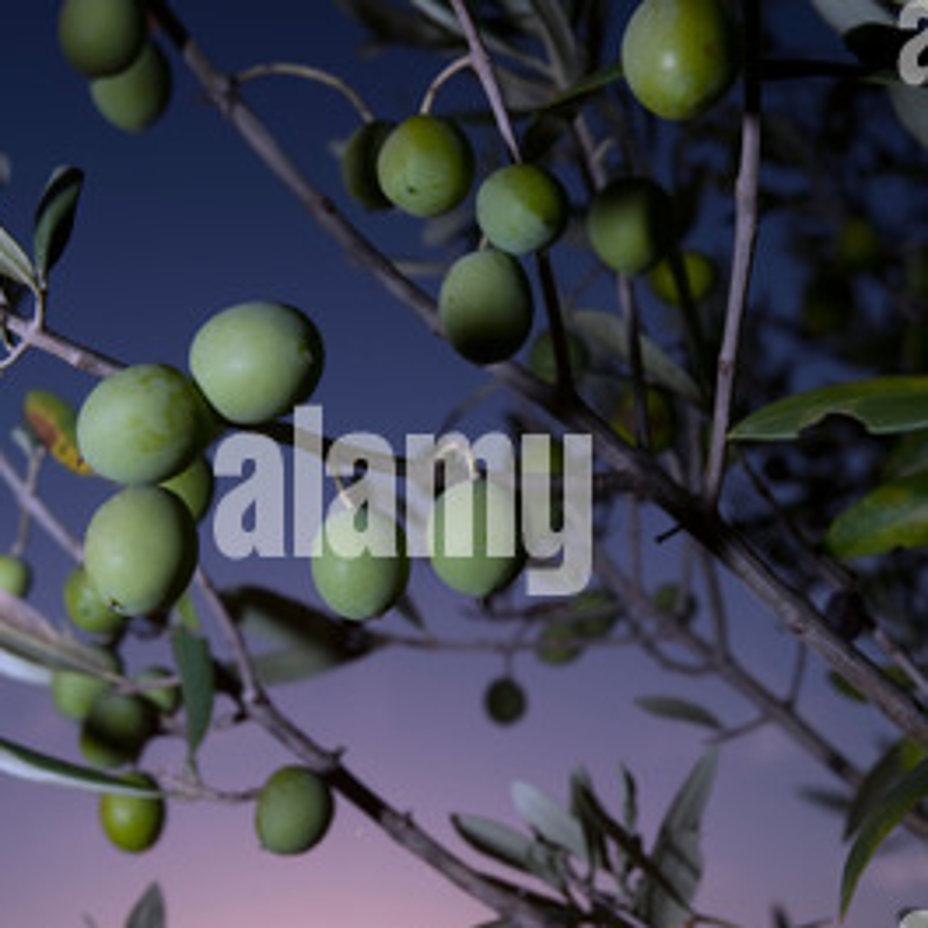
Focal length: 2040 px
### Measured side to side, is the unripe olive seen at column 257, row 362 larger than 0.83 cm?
yes

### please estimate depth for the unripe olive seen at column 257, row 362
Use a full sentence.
From where the picture was taken, the unripe olive seen at column 257, row 362 is about 30.6 cm away.

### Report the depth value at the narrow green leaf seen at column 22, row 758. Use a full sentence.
The depth at the narrow green leaf seen at column 22, row 758 is 41.2 cm.

